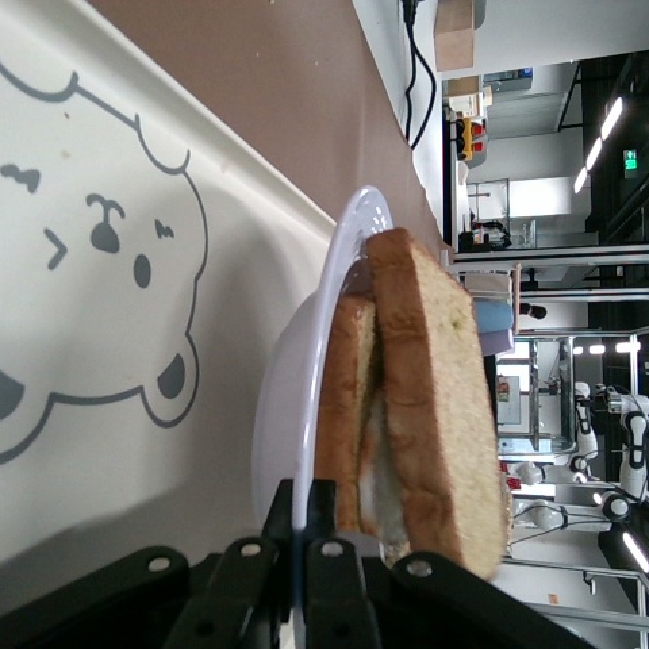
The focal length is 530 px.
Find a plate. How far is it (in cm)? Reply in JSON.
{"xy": [287, 411], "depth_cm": 17.0}
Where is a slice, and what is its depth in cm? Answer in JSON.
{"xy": [437, 402], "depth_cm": 20.0}
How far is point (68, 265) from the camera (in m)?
0.140
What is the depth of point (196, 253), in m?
0.202
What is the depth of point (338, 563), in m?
0.113
